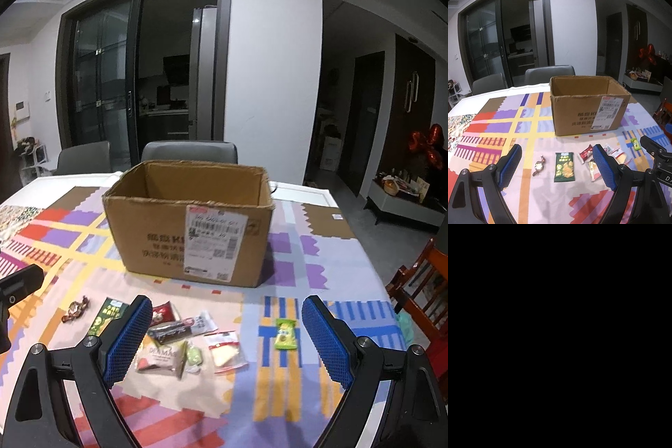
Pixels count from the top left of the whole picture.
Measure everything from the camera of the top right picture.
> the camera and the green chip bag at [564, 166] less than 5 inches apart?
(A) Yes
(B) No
B
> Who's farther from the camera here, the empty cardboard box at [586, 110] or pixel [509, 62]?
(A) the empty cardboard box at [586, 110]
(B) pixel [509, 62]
B
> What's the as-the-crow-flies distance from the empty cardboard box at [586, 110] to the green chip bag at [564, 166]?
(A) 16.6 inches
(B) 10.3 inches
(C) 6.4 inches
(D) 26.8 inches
C
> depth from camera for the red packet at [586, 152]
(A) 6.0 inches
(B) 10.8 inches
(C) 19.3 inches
B
